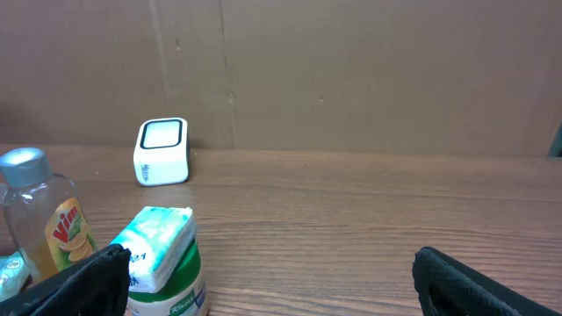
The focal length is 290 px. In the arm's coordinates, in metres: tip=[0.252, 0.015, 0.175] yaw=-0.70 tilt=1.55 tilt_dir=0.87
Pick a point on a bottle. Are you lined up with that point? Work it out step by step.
Bottle: pixel (44, 215)
Where the gripper would land if it went straight down: below the image
Error right in the image ≈ -0.209 m
Error up in the image ≈ 0.132 m
Image right, in the arm's axes = (cos(yaw), sin(yaw)) = (cos(-0.70), sin(-0.70)) = (0.765, -0.644)
Image up, in the arm's axes = (-sin(yaw), cos(yaw)) = (0.644, 0.765)
Move = error right × image right + error up × image up = -0.209 × (0.765, -0.644) + 0.132 × (0.644, 0.765) = (-0.075, 0.236) m
Goal = tip + move = (0.252, 0.015) + (-0.075, 0.236) = (0.177, 0.251) m
Distance to move = √((-0.075)² + 0.236²) = 0.248 m
Lined up (within 0.02 m)? 0.248 ≥ 0.02, so no
